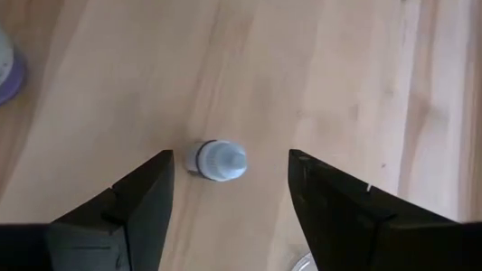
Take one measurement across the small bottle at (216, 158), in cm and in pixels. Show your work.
Physical size ≈ 1.7 cm
Endpoints: (216, 140), (216, 181)
Apparent size = 181 - 140 = 41 px
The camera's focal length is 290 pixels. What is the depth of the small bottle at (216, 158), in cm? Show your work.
Distance from the camera = focal length × physical size / apparent size = 290 × 1.7 / 41 = 12.0 cm
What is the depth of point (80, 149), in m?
0.138
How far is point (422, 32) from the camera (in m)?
0.231
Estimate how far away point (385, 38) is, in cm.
21.6
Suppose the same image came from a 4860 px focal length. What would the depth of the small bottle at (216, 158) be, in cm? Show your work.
Distance from the camera = focal length × physical size / apparent size = 4860 × 1.7 / 41 = 201.5 cm
